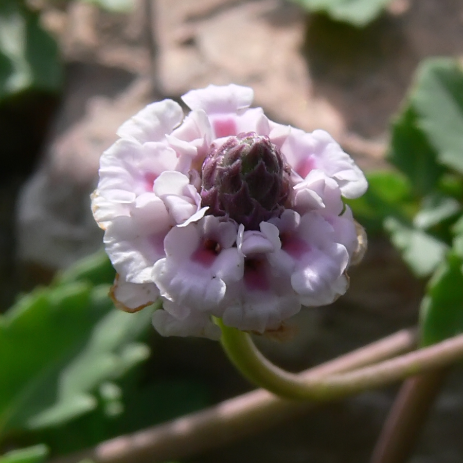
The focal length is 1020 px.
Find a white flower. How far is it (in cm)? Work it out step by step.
Pixel: (226, 214)
Opposite edges: (98, 185), (363, 245)
Span in the image = sqrt((363 - 98)**2 + (245 - 185)**2) = 272 px
True span ~ 1.4 cm
Distance from the camera = focal length * true span / span in the image = 1020 * 1.4 / 272 = 5.2 cm
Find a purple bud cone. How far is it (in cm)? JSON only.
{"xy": [246, 179], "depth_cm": 5.3}
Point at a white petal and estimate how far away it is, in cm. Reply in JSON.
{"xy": [219, 99], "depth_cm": 6.0}
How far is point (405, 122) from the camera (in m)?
0.087
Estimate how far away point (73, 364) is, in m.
0.081
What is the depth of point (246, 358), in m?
0.060
